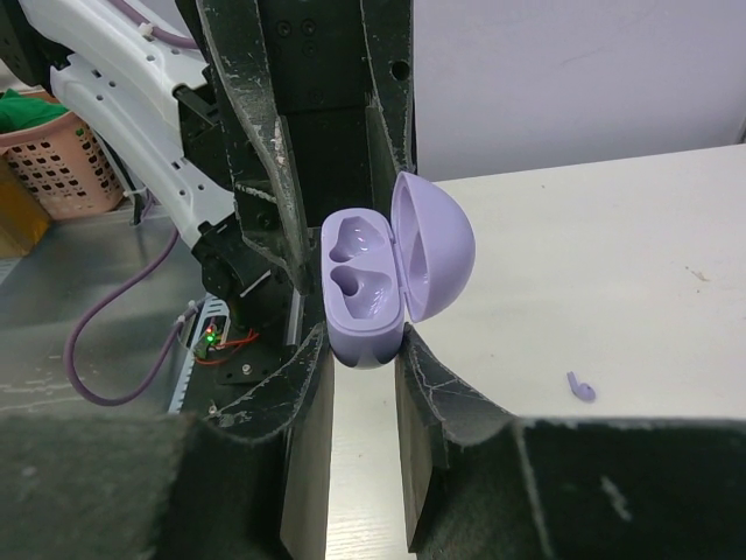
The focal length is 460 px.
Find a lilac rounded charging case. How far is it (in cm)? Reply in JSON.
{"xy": [413, 263], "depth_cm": 11.9}
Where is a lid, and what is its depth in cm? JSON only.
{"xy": [434, 236], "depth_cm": 10.9}
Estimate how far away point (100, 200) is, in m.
0.76
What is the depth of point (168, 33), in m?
0.33
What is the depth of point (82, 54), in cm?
36.3
